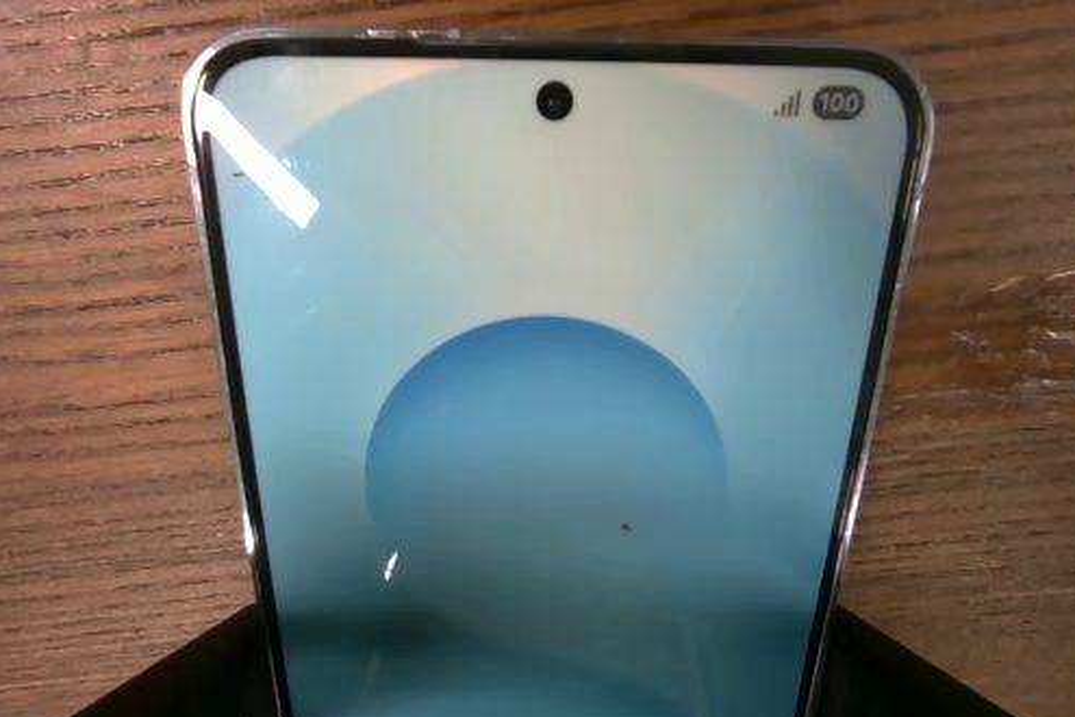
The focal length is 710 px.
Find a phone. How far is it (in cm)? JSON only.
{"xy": [557, 240], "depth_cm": 7.2}
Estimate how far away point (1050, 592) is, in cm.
9.4
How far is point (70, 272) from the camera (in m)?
0.080
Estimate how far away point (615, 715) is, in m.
0.095
